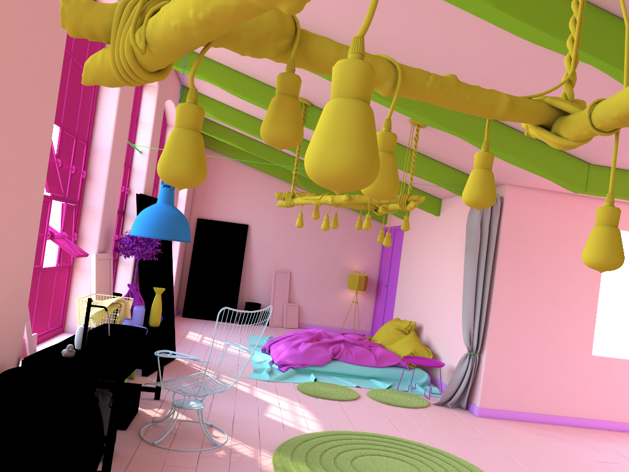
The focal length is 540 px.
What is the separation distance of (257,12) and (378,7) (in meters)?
3.34

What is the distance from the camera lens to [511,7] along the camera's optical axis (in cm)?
294

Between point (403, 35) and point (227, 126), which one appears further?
point (227, 126)

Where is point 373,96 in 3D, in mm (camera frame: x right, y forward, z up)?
(539, 4950, 1322)

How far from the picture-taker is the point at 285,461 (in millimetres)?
4387

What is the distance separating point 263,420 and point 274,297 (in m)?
6.80

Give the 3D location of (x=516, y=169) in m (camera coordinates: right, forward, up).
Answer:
(2.30, 6.18, 0.82)

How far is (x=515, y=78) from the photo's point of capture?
4159mm

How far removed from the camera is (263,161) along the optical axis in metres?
12.4

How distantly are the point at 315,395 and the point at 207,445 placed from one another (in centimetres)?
224

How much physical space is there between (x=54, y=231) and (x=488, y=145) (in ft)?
13.4

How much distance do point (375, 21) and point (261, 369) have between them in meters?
4.98

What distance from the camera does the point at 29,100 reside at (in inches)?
127

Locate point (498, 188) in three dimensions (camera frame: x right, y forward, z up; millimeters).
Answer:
(2391, 7079, 692)

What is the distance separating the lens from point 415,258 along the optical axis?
10.2m

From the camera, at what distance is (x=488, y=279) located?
269 inches

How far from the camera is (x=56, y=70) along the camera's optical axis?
3.57m

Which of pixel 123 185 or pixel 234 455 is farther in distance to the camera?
pixel 123 185

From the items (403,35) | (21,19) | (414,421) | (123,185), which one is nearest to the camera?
(21,19)

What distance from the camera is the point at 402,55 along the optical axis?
4540mm

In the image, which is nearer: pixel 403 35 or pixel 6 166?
pixel 6 166

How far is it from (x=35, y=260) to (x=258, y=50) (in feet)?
11.9

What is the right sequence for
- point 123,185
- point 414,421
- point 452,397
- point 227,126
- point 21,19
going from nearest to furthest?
point 21,19 < point 414,421 < point 123,185 < point 452,397 < point 227,126
